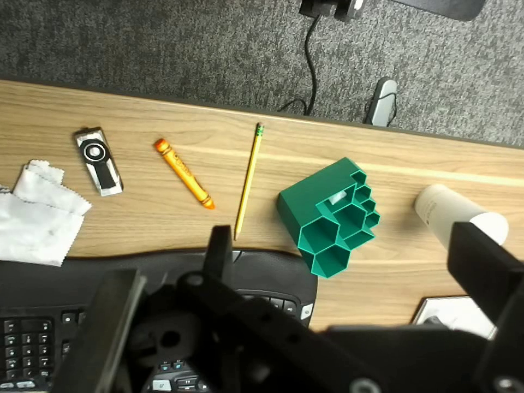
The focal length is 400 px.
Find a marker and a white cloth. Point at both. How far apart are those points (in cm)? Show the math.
Marker: at (162, 146), depth ≈ 45.7 cm
White cloth: at (28, 222), depth ≈ 46.9 cm
Gap across the image ≈ 18.2 cm
Depth gap = 46.9 - 45.7 = 1.2 cm
Straight-line distance = √(gap across the image² + depth gap²) = √(18.2² + 1.2²) = 18.2 cm
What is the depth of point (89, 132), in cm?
42.8
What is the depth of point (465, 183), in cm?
61.2
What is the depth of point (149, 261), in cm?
53.6
